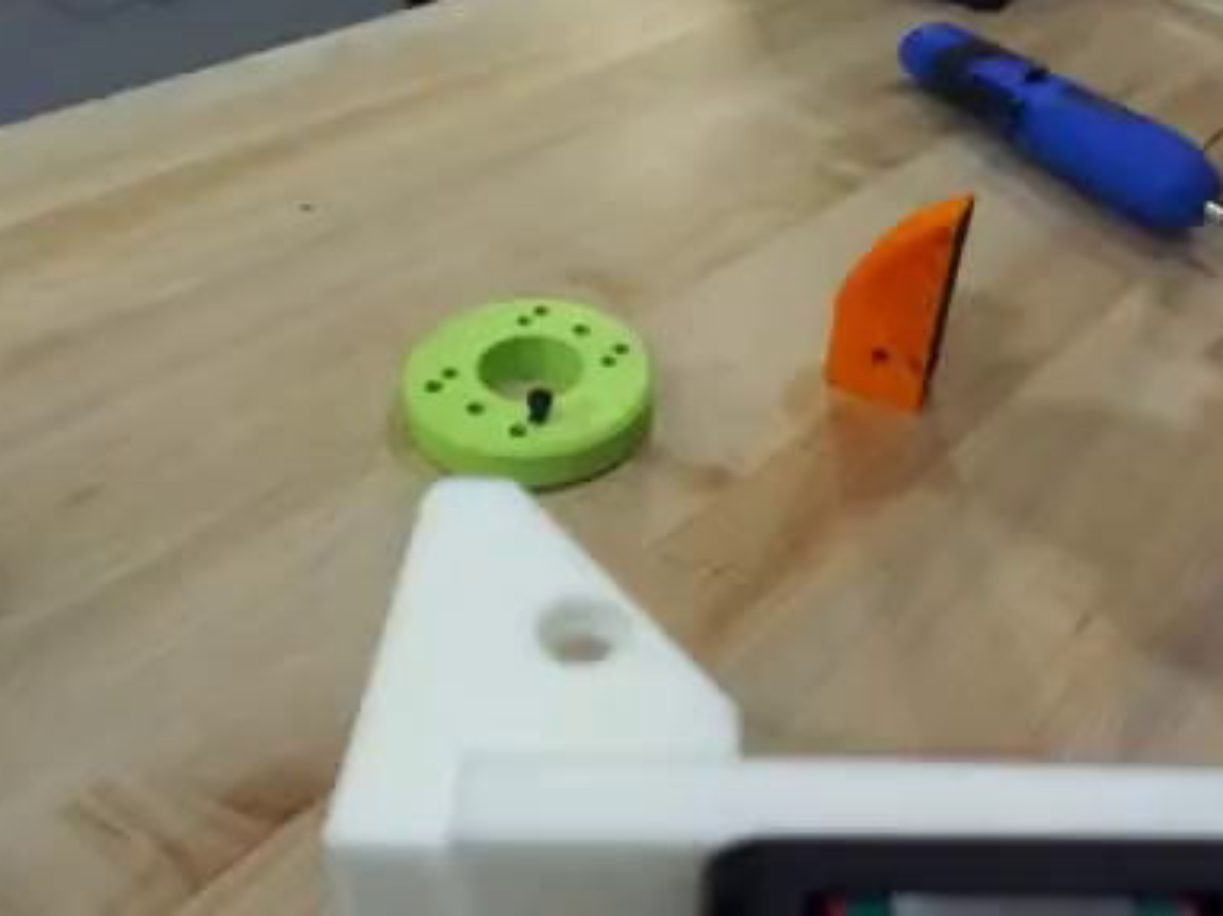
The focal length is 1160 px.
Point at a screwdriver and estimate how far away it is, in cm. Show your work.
Pixel: (1080, 135)
Opposite edges: (1054, 173), (1094, 97)
Apparent size = sqrt((1094 - 1054)^2 + (173 - 97)^2) = 86 px
Actual size: about 4.2 cm
Depth = focal length * actual size / apparent size = 1160 * 4.2 / 86 = 56.7 cm
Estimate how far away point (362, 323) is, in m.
0.465
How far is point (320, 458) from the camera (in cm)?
40.3
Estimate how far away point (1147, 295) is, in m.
0.528
